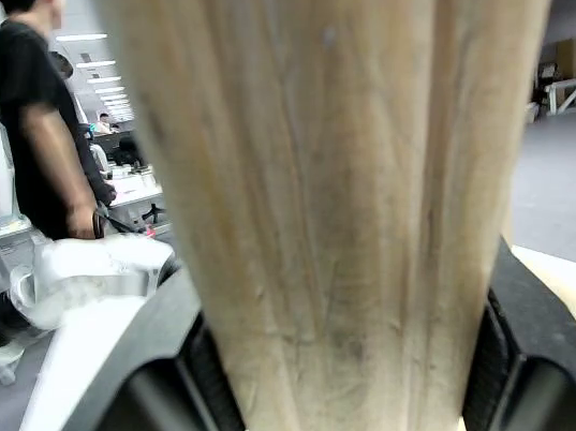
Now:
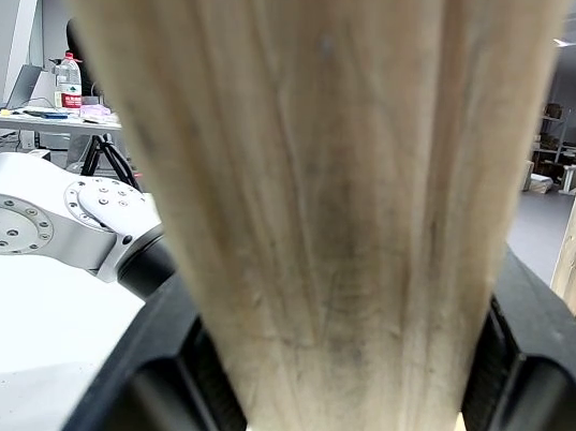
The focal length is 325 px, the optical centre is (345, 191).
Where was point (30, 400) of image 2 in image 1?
out of view
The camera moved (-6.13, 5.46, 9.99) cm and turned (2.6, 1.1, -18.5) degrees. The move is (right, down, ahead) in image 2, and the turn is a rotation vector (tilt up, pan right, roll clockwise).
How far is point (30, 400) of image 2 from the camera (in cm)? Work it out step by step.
In image 1: out of view, so can't triangulate
Depth by eye: about 22.8 cm
